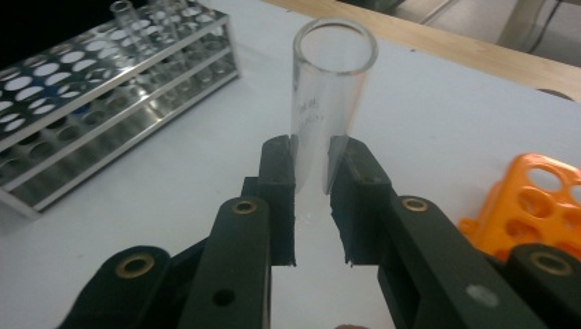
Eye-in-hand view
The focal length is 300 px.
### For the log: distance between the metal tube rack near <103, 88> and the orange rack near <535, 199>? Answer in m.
0.312

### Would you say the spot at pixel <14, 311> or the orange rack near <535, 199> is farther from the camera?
spot at pixel <14, 311>

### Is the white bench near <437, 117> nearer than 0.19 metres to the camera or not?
No

